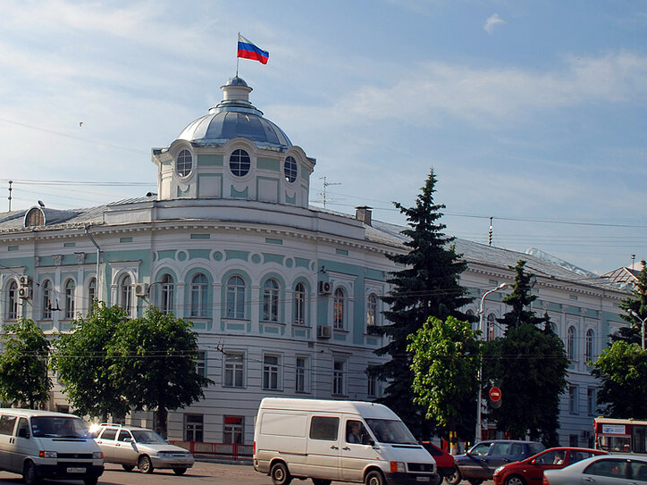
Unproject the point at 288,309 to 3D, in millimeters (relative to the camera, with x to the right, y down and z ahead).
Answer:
(-1652, 3124, 50740)

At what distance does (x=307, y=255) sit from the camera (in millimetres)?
51698

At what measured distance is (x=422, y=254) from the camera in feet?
158

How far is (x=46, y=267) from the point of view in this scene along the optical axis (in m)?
54.4

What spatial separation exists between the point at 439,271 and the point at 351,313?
768cm

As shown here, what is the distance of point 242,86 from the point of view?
53741 millimetres

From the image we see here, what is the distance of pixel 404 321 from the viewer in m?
48.3

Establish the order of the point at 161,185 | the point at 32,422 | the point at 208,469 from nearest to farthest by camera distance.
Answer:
the point at 32,422, the point at 208,469, the point at 161,185

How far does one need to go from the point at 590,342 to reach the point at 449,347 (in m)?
32.3

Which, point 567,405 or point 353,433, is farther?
point 567,405

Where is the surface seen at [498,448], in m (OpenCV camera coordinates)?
(5.21, 6.18, 33.15)

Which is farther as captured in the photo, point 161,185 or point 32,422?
point 161,185

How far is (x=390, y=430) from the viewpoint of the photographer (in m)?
26.4

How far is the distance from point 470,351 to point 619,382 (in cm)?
1210

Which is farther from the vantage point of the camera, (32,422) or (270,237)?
(270,237)

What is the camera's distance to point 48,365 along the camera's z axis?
1891 inches

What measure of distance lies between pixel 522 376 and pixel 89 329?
18877mm

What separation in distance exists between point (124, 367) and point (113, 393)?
2067 millimetres

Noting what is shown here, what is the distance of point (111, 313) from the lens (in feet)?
154

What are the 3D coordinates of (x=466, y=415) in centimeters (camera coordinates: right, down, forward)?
(606, 739, 4712)

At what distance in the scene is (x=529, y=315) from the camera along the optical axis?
52357 millimetres

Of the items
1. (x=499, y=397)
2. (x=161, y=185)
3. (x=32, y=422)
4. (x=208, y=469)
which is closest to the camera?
(x=32, y=422)

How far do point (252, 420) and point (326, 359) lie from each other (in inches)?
216
